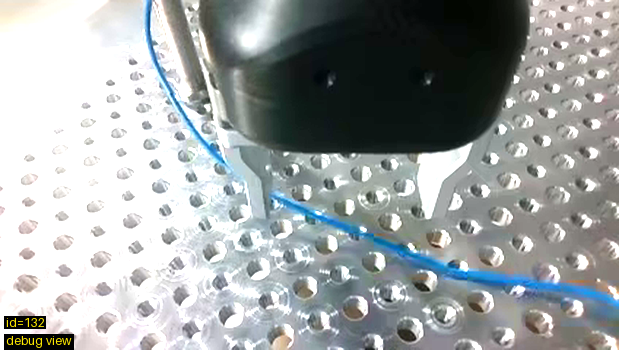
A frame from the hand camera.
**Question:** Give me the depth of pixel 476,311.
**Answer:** Roughly 15.8cm

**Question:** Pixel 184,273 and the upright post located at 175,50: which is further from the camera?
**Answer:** The upright post located at 175,50

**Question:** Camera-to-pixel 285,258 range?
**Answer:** Roughly 17.5cm

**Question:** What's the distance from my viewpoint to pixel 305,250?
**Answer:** Roughly 17.7cm

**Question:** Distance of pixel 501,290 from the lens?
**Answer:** Roughly 16.2cm

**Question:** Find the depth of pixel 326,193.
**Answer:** Roughly 19.3cm

